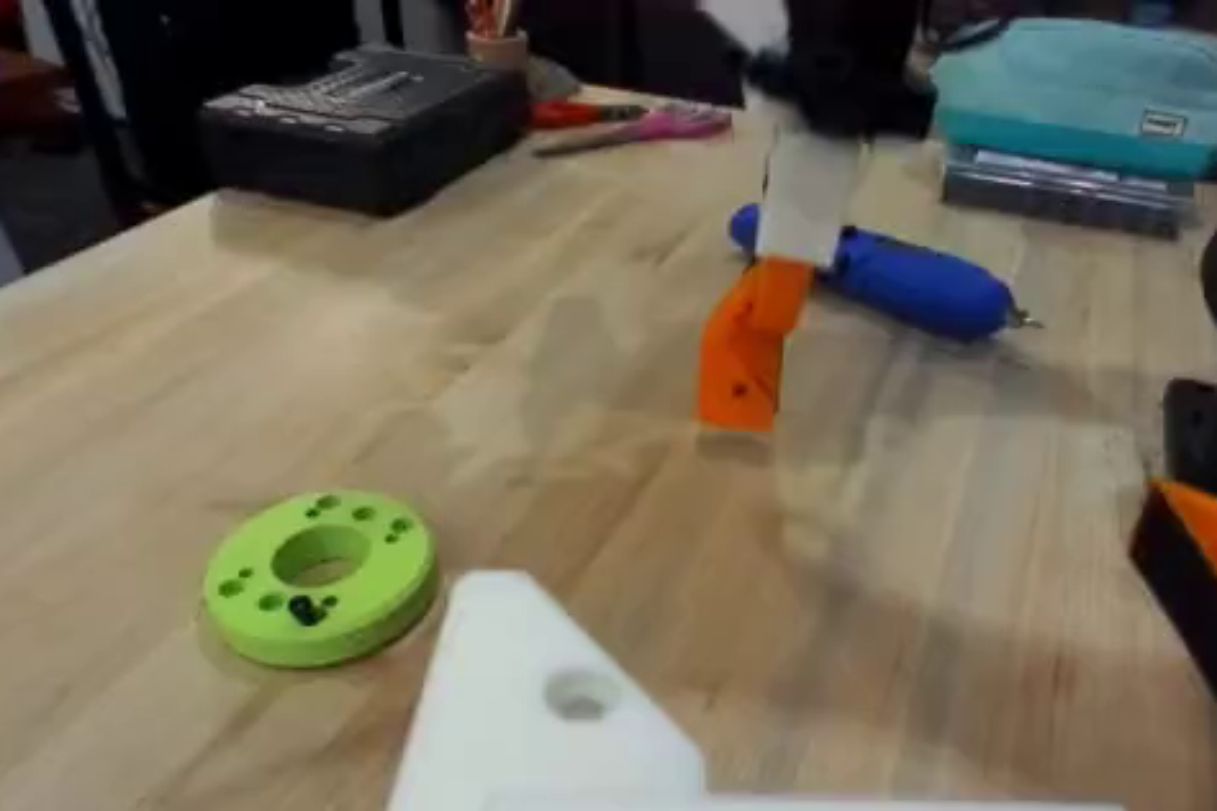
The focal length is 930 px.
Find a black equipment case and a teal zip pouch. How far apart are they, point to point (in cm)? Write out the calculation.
Black equipment case: pixel (365, 116), depth ≈ 69.1 cm
Teal zip pouch: pixel (1084, 91), depth ≈ 72.9 cm
Difference in the image plane ≈ 54.8 cm
Depth difference = 72.9 − 69.1 = 3.8 cm
Distance = √(difference in the image plane² + depth difference²) = √(54.8² + 3.8²) = 54.9 cm
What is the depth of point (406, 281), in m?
0.620
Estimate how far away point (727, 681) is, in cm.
36.5
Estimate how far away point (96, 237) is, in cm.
255.8
